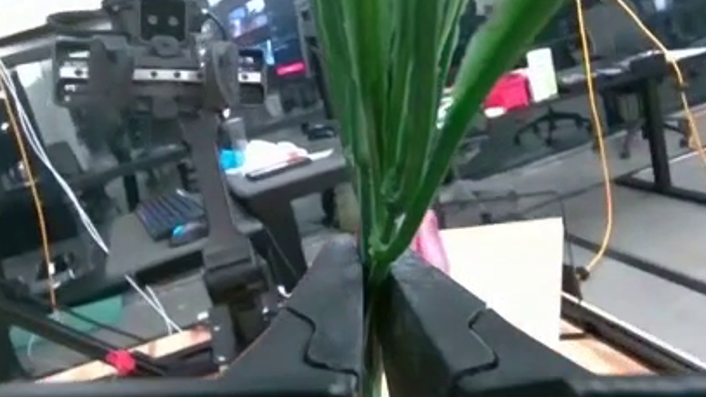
please estimate depth for pixel (x=614, y=80) Answer: 2.85 m
Can you tell how far pixel (x=417, y=269) is from the camera? Answer: 0.09 m
From pixel (x=696, y=156), how far is pixel (x=281, y=47)? Answer: 3.23 m
Would you say pixel (x=80, y=54) sits under 0.2 m away from the camera? Return a boolean. Answer: False
